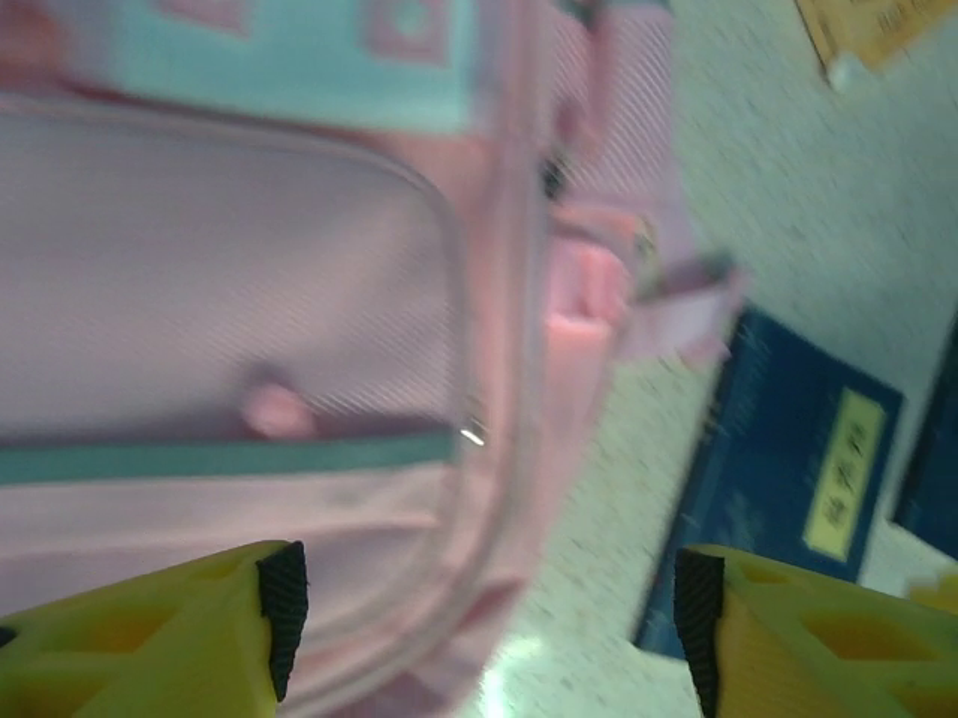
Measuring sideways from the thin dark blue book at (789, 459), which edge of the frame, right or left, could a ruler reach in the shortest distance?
Right.
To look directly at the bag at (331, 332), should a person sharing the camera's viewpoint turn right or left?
Left.
